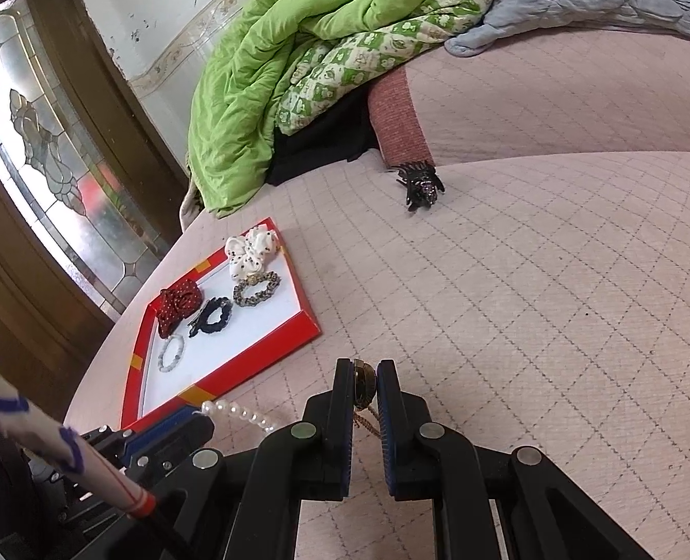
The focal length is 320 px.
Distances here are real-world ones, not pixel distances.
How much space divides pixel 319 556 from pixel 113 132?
4.161 ft

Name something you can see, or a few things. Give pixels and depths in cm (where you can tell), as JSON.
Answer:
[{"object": "glass-panelled door", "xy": [42, 147]}, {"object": "gold tassel earring", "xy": [365, 384], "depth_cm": 12.1}]

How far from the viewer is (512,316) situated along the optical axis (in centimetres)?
21.9

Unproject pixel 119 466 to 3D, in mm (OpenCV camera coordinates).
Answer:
(-138, 111, 130)

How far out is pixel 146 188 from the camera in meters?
0.96

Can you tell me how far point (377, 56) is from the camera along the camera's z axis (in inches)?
16.51

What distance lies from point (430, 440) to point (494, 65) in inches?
19.36

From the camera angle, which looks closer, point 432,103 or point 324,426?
point 324,426

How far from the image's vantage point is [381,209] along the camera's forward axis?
1.386 feet

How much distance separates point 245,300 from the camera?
35.7 cm

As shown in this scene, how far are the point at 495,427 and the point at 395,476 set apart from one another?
0.14m

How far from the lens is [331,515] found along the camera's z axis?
0.17 meters

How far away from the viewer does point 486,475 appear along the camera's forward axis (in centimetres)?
6.2

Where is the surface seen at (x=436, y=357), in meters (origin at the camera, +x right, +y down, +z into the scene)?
(0.068, 0.058, 0.226)

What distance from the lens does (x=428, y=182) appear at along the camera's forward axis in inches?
14.37

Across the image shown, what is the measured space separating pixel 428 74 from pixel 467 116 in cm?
9.2

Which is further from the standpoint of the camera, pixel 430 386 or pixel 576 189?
pixel 576 189

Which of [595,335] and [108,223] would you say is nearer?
[595,335]
